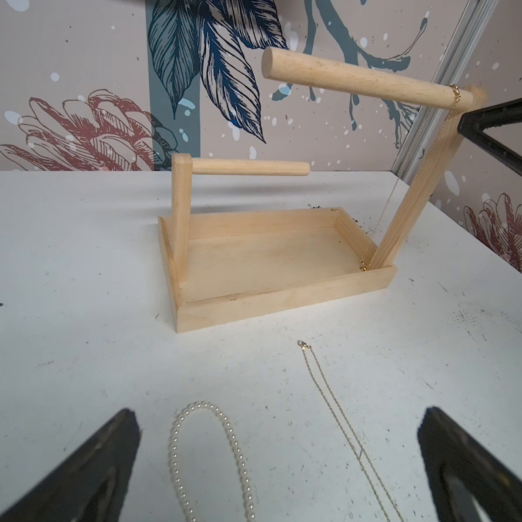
required vertical TCP shift to the post @ x=449, y=138, wrist frame	5.1 cm up
range to the pale wooden jewelry display stand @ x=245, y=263 from gripper tips	31.6 cm
the post @ x=449, y=138 lateral offset relative to the gripper	18.0 cm to the right
